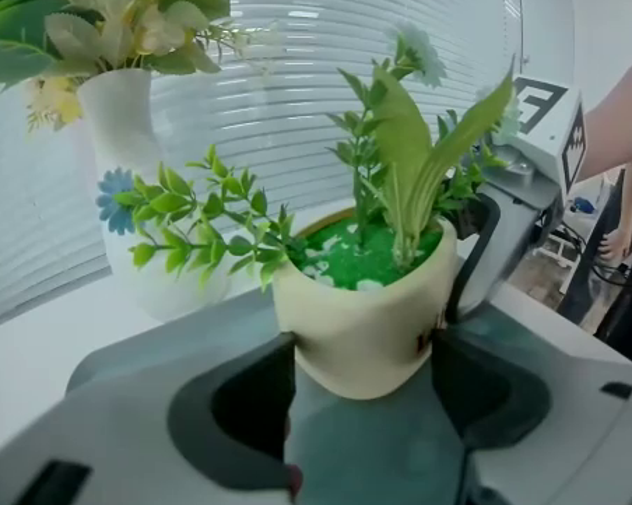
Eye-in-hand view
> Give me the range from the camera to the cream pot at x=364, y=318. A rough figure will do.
Estimated at 7 cm.
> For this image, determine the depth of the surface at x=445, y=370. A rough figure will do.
The depth is 7 cm.
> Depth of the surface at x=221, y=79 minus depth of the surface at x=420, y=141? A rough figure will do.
Roughly 17 cm farther from the camera.
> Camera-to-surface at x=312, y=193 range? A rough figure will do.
Around 38 cm.
